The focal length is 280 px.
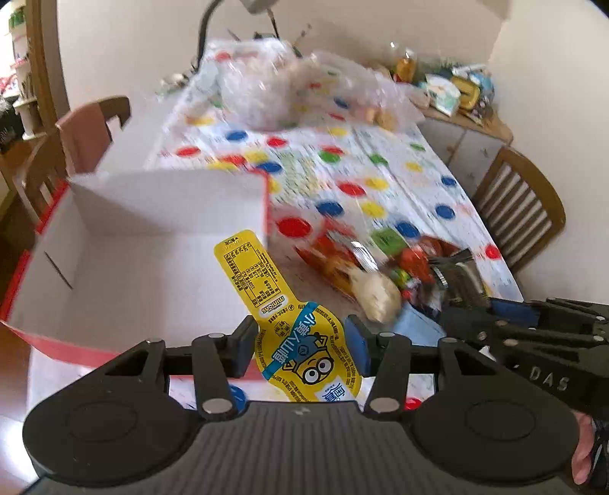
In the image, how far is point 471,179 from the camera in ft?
3.524

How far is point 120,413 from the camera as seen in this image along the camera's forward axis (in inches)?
1.94

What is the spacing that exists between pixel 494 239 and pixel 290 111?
100.5 centimetres

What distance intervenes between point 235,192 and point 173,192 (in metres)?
0.080

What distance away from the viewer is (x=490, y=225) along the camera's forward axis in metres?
1.061

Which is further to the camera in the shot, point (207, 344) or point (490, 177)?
point (490, 177)

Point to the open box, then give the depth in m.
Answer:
[126, 266], 0.332 m

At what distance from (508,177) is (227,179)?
117.9 centimetres

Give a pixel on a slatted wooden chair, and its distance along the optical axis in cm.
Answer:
(522, 213), 90.6 cm

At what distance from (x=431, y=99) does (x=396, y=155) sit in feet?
1.584

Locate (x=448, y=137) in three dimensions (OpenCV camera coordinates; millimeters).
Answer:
(544, -432, 894)

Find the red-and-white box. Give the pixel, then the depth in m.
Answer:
(152, 243), 0.362 m

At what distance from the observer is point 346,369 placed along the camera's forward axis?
5.62 inches

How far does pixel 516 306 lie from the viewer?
0.155 meters

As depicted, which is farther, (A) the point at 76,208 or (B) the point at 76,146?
(B) the point at 76,146

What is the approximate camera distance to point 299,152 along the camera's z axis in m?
0.550

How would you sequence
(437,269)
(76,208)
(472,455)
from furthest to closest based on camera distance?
1. (76,208)
2. (437,269)
3. (472,455)

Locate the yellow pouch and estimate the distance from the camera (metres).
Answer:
(281, 316), 0.148 metres

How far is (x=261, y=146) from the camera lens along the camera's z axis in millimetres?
545

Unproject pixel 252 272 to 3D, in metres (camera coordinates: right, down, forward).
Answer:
(-0.026, 0.010, 0.150)

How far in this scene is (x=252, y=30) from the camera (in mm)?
769
